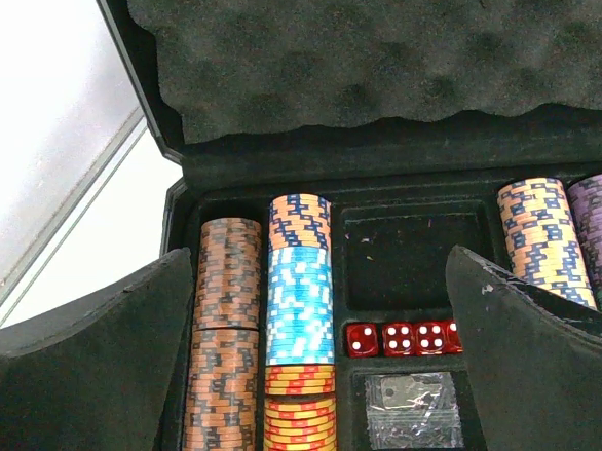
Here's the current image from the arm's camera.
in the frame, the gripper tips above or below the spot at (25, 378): above
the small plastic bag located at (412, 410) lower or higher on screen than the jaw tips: lower
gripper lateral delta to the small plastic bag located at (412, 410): 5.5 cm to the right
